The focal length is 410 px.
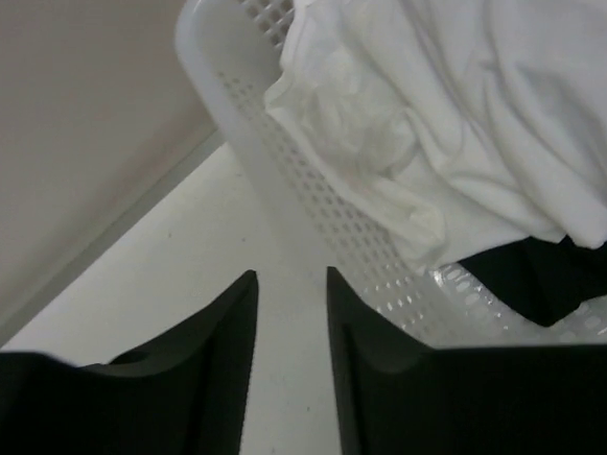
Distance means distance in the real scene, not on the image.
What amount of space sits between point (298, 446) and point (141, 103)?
11.26 inches

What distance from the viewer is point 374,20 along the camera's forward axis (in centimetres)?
22.9

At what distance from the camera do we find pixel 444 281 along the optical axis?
27.0cm

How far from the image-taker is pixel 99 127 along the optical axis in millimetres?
318

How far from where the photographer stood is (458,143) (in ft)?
0.699

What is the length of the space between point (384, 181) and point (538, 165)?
8.6cm

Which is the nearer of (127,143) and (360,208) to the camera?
(360,208)

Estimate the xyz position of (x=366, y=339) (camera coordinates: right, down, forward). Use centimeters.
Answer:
(1.3, 2.3, 8.4)

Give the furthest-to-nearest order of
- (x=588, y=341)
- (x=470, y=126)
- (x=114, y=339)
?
1. (x=114, y=339)
2. (x=588, y=341)
3. (x=470, y=126)

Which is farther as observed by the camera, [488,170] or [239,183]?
[239,183]

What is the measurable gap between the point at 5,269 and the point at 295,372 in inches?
12.18

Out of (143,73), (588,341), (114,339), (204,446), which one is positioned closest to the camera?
(204,446)

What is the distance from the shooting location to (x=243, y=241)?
344 mm

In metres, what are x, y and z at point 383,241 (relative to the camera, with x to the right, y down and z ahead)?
(0.053, 0.009, 0.269)

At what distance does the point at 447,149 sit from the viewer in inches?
8.55

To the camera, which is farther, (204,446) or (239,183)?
(239,183)

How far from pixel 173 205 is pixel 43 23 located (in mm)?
179

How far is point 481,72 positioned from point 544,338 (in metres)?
0.163

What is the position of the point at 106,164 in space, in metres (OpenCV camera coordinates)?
(-0.171, -0.055, 0.354)

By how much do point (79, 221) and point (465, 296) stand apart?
354 millimetres

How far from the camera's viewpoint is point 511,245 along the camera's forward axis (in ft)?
0.776

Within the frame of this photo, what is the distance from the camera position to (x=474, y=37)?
0.606ft

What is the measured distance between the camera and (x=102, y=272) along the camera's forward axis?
1.335 ft
